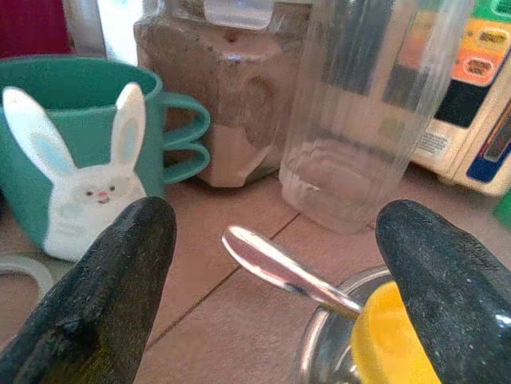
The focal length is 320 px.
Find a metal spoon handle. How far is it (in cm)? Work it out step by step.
Position in the image: (279, 267)
Edges: (281, 288), (298, 263)
Apparent span = √((298 - 281)² + (288 - 263)²) = 30 px
Real span ≈ 1.3 cm
Depth = focal length × real span / apparent span = 320 × 1.3 / 30 = 13.9 cm
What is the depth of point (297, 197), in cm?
24.0
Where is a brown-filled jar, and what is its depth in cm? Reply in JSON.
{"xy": [223, 89], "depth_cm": 19.2}
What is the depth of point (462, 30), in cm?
17.2
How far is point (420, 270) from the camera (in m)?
0.073
